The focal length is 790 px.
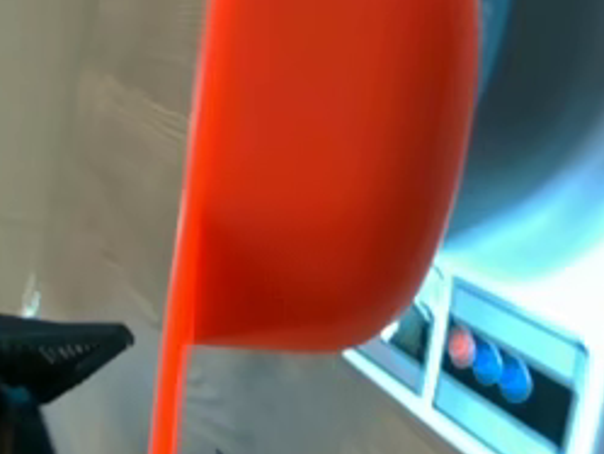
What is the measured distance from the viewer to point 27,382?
0.404 m

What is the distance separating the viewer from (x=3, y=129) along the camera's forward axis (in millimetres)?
965

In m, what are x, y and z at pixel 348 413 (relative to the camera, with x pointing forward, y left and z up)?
(0.403, -0.021, -0.094)

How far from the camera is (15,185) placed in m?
1.002

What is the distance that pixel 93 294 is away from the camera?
82.8 cm

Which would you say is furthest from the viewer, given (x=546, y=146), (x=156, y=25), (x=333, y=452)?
(x=156, y=25)

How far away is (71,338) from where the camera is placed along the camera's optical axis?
0.395 meters

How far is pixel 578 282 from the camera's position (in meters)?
0.267

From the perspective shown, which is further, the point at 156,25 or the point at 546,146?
the point at 156,25

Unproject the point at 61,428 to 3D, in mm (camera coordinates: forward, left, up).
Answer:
(864, 274, -230)

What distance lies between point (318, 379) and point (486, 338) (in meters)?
0.146

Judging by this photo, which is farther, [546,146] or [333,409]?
[333,409]

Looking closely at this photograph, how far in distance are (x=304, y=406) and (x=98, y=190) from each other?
0.506 metres

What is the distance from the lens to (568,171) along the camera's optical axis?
0.821 ft

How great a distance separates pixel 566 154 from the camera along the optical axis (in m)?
0.242

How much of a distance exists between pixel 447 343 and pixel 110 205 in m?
0.566

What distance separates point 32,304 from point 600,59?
3.188ft

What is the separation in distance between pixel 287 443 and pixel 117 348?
0.112 metres

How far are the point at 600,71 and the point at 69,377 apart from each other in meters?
0.300

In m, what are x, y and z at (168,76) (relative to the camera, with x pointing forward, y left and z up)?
(0.705, 0.122, 0.136)

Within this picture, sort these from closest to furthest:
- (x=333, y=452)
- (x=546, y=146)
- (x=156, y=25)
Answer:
(x=546, y=146), (x=333, y=452), (x=156, y=25)

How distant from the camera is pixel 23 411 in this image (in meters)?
0.404
